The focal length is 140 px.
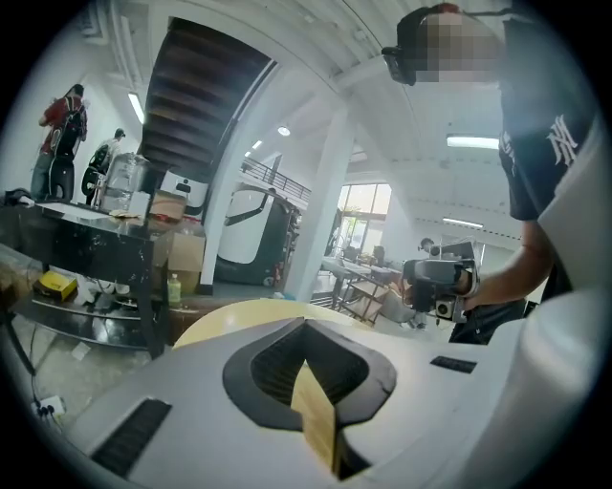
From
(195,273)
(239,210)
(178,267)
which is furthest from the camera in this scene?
(239,210)

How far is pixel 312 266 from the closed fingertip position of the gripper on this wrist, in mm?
1378

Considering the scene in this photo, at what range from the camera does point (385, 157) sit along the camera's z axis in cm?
246.2

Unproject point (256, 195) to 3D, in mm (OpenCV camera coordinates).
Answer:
(-561, -525, 1445)

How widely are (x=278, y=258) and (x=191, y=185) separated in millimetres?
1355

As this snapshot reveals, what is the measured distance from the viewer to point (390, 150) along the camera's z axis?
2.258 m

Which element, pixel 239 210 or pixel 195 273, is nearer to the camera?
pixel 195 273

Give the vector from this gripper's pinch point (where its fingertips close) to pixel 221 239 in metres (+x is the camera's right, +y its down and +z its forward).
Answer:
(-0.881, -0.104, 1.194)

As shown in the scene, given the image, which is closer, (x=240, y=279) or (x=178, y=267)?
(x=178, y=267)

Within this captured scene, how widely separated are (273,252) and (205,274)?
0.777 meters

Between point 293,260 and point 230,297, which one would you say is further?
point 293,260

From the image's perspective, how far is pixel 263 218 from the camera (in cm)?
152.6

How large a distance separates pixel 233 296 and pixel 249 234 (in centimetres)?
64.2

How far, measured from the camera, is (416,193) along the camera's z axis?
335.5cm

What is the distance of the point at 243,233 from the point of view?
4.643 feet

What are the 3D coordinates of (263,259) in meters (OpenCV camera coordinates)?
(-0.518, 0.169, 1.580)

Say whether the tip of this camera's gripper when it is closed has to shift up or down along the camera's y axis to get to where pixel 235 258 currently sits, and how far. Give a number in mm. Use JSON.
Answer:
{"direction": "down", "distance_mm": 92}

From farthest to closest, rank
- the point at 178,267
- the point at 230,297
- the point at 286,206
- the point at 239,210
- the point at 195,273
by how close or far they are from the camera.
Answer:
the point at 286,206, the point at 239,210, the point at 230,297, the point at 195,273, the point at 178,267

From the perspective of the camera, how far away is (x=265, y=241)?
1.575m

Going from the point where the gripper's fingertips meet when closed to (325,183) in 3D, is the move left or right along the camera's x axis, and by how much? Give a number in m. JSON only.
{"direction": "right", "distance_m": 0.156}

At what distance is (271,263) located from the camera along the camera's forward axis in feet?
5.412

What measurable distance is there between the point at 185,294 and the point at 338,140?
211.2 cm

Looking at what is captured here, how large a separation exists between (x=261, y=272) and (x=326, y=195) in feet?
3.612

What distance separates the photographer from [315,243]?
1435 millimetres

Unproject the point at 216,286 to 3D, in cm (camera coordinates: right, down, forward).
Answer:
(-91.5, 41.3, 125.3)

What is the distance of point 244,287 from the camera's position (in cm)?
145.0

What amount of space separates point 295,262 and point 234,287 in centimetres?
69.4
